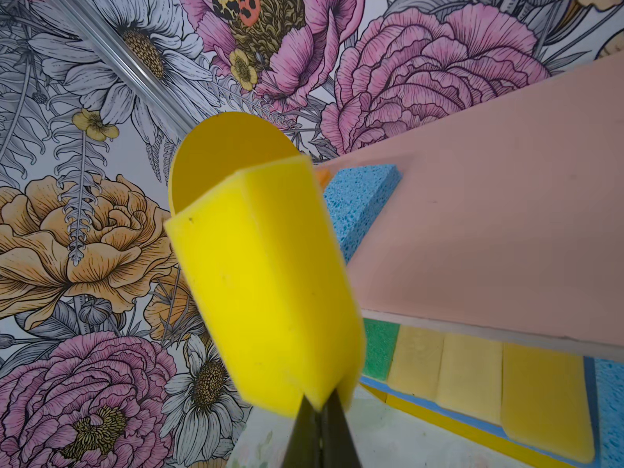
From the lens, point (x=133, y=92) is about 60.6 cm away.
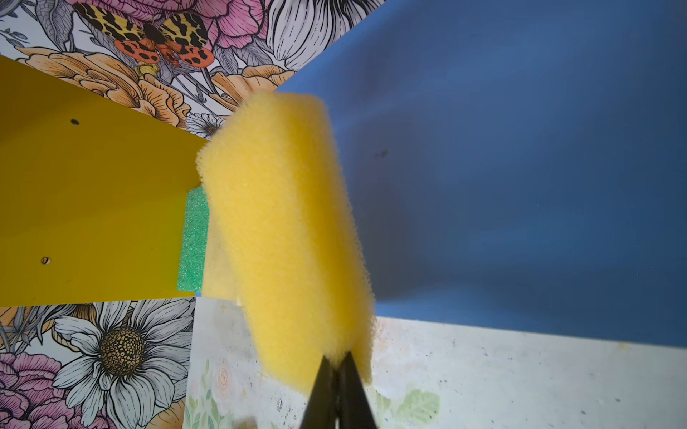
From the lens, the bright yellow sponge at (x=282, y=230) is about 9.1 cm away.
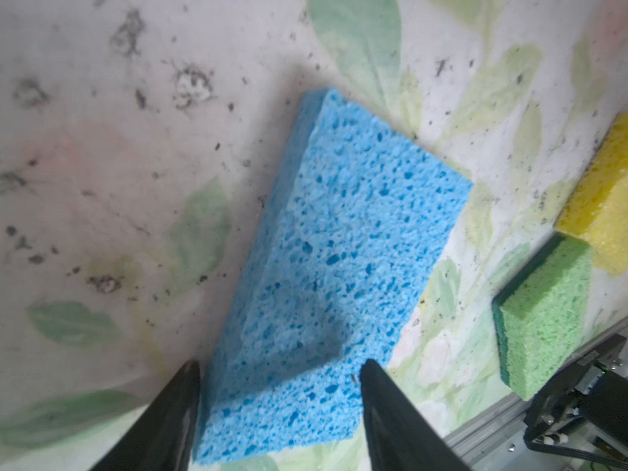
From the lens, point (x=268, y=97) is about 7.5 cm away.
